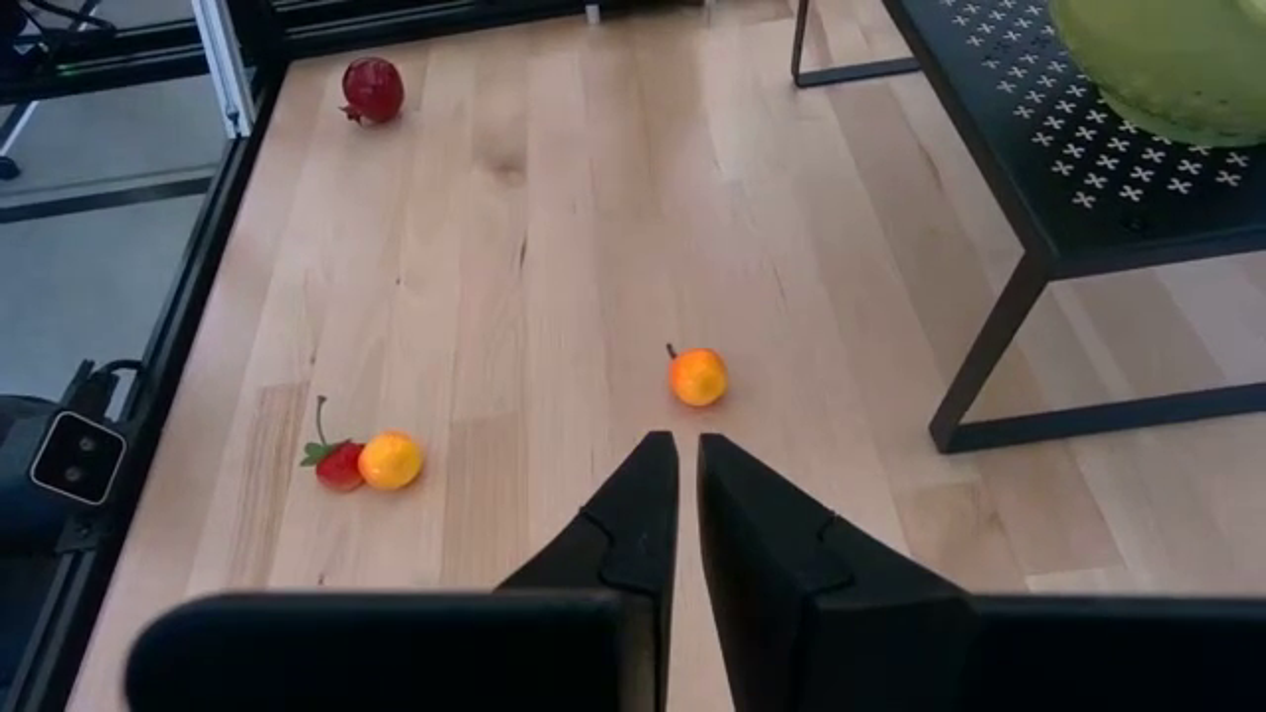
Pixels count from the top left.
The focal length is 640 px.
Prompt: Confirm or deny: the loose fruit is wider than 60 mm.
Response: no

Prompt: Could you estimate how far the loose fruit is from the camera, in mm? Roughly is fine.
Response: Approximately 346 mm.

